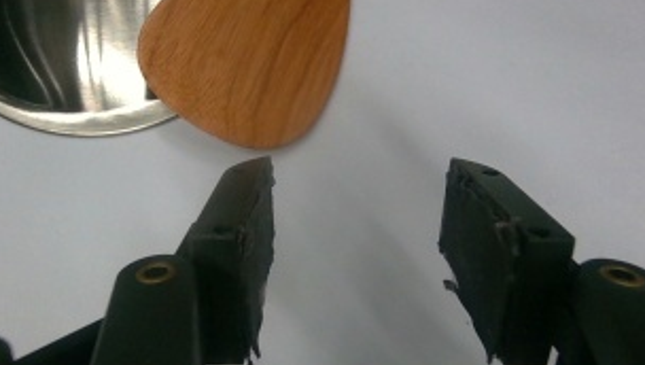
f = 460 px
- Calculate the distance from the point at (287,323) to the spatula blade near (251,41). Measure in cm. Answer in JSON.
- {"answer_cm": 11}
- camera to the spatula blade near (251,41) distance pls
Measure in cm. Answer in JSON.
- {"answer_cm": 19}
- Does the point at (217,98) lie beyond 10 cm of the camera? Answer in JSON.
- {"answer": true}
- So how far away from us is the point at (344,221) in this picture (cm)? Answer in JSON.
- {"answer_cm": 18}
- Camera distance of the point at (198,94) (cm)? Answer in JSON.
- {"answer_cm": 17}
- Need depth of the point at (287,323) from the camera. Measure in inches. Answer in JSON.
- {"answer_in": 7}
